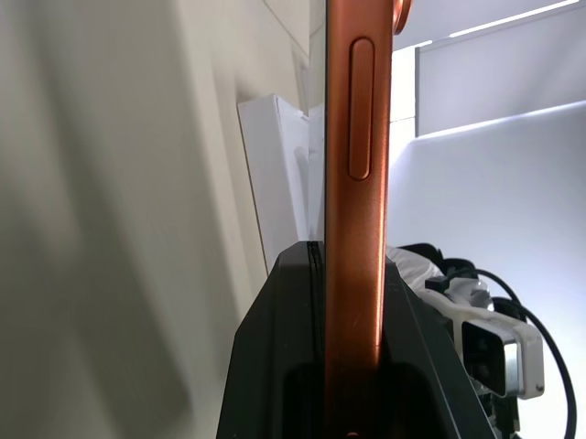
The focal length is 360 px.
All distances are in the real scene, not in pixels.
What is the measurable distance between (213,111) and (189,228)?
0.238ft

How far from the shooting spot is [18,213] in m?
0.082

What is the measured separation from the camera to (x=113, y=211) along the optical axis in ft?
0.356

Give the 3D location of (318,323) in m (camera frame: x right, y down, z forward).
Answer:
(0.005, 0.019, 0.066)

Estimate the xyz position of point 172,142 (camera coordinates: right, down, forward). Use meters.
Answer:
(-0.049, -0.032, 0.147)

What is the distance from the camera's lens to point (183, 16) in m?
0.171

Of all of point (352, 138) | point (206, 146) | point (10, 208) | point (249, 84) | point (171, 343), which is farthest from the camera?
point (249, 84)

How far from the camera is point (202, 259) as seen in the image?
14.9cm

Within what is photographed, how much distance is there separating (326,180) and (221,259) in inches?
4.57

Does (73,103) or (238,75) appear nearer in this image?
(73,103)

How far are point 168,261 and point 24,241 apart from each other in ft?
0.161

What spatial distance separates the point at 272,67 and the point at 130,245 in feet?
0.766

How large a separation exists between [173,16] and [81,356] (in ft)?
0.481

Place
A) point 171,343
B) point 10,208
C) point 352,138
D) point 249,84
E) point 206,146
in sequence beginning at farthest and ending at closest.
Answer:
point 249,84, point 206,146, point 171,343, point 10,208, point 352,138

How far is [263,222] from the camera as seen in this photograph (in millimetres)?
220

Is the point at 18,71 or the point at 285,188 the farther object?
the point at 285,188

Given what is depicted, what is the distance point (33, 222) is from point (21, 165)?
0.014 meters

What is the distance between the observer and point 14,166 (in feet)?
0.274

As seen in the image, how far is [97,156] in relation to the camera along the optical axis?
10.7 centimetres

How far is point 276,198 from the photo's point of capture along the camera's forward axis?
0.219 m

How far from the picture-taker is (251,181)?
22.0 cm

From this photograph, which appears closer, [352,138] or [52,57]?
[352,138]

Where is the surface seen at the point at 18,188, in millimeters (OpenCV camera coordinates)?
(-64, -7, 83)
